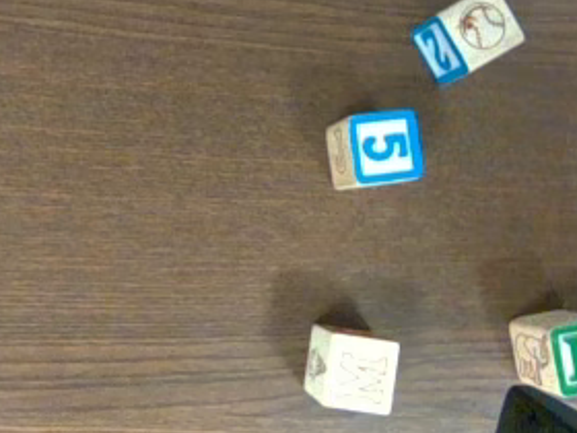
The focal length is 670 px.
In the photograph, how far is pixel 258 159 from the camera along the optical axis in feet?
1.030

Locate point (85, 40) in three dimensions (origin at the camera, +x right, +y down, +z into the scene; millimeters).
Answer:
(-93, -81, 296)

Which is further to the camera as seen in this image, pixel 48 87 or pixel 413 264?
pixel 413 264

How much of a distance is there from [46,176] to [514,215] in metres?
0.223

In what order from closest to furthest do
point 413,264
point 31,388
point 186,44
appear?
point 31,388 < point 186,44 < point 413,264

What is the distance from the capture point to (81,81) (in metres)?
0.295

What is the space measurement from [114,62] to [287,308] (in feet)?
0.455

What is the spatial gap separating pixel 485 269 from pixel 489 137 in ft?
0.208

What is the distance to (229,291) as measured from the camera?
1.013ft

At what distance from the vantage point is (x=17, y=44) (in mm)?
288

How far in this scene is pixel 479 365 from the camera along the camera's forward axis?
33.7 centimetres

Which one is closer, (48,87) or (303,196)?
(48,87)

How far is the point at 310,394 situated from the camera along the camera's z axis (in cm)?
31.6

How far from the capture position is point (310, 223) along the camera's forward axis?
319 millimetres

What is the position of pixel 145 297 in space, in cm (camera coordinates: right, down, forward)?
(-6.5, 3.7, 29.9)

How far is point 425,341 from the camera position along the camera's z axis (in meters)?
0.331

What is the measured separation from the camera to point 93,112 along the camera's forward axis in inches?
11.65

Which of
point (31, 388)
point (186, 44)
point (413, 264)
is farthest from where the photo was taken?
point (413, 264)

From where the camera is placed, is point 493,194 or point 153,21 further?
point 493,194

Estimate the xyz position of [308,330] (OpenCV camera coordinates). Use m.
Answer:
(0.008, 0.053, 0.317)

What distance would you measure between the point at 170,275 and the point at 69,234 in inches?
1.95

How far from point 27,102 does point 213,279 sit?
0.385 feet

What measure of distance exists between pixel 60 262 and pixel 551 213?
0.236 metres
